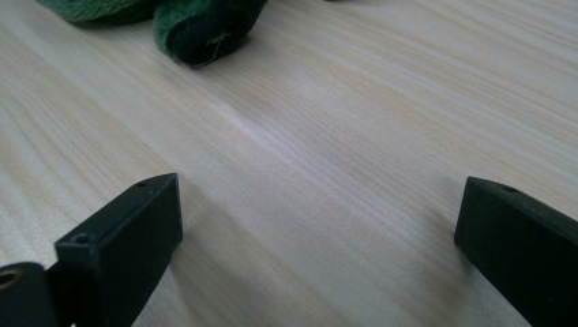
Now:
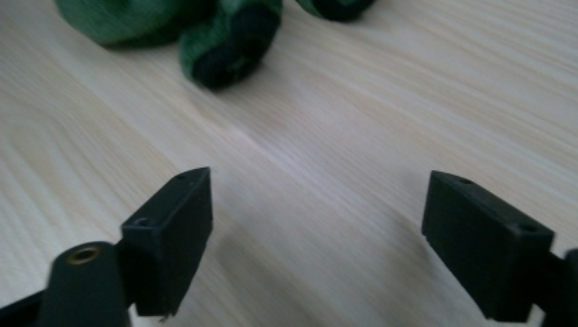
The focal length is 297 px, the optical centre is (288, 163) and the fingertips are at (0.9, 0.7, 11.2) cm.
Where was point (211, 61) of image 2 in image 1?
[189, 33]
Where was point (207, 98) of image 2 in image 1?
[185, 76]
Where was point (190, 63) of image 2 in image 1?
[165, 33]
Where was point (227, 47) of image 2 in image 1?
[207, 16]
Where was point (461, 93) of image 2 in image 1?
[455, 68]
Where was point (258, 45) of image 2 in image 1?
[241, 17]
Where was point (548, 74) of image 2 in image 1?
[544, 47]
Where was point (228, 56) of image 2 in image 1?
[208, 28]
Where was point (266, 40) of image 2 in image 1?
[250, 12]
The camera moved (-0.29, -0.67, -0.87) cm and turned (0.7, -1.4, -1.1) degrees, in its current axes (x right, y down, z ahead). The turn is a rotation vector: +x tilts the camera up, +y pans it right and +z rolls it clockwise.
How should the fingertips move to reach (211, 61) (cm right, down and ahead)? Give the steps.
In image 1: (189, 33)
Lens distortion: small
With the camera's turn undone = (189, 33) rotated by (-0.7, 1.4, 1.1) degrees = (200, 36)
Shift in y = 36 − 61 = -25 px
Pixels from centre = 36 − 163 = -127 px
Depth = (focal length × move down − pixels from centre × move ahead) / shift = (297 × (-0.67) − (-127) × (-0.87)) / (-25) = (-198.99 − 110.49) / (-25) = -309.48 / (-25) = 12.4 cm
Right of the camera = (x − centre x) × depth / focal length = (211 − 288) × 12.4 / 297 = -3.2 cm
Down from the camera = (y − centre y) × depth / focal length = (61 − 163) × 12.4 / 297 = -4.3 cm
From the fingertips = (right, down, depth) − fingertips = (-3.2, -4.3, 12.4) − (0.9, 0.7, 11.2) = (-4.1, -5.0, 1.2) cm
If I closed now, would that point be between the fingertips? no
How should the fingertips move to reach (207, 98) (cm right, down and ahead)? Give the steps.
In image 1: (185, 76)
Lens distortion: small
With the camera's turn undone = (185, 76) rotated by (-0.7, 1.4, 1.1) degrees = (195, 79)
Shift in y = 79 − 98 = -19 px
Pixels from centre = 79 − 163 = -84 px
Depth = (focal length × move down − pixels from centre × move ahead) / shift = (297 × (-0.67) − (-84) × (-0.87)) / (-19) = (-198.99 − 73.08) / (-19) = -272.07 / (-19) = 14.3 cm
Right of the camera = (x − centre x) × depth / focal length = (207 − 288) × 14.3 / 297 = -3.9 cm
Down from the camera = (y − centre y) × depth / focal length = (98 − 163) × 14.3 / 297 = -3.1 cm
From the fingertips = (right, down, depth) − fingertips = (-3.9, -3.1, 14.3) − (0.9, 0.7, 11.2) = (-4.8, -3.8, 3.1) cm
If I closed now, would that point be between the fingertips? no
